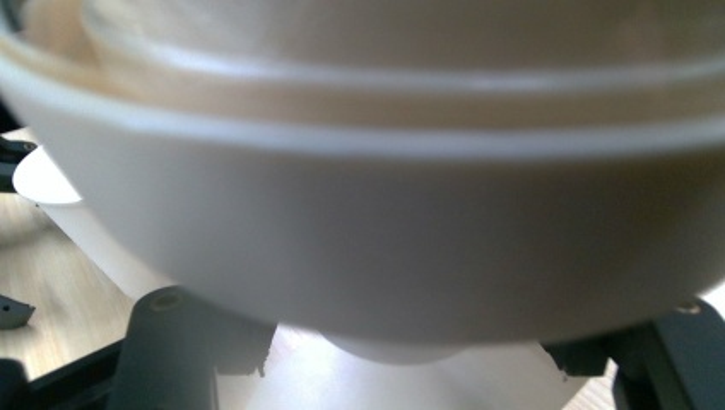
point (82, 313) range from camera: 22 cm
depth reading for point (94, 279): 24 cm
farther from viewpoint point (676, 340) vs point (312, 357): point (312, 357)
camera range to point (255, 357): 7 cm
depth reading for point (226, 330): 7 cm
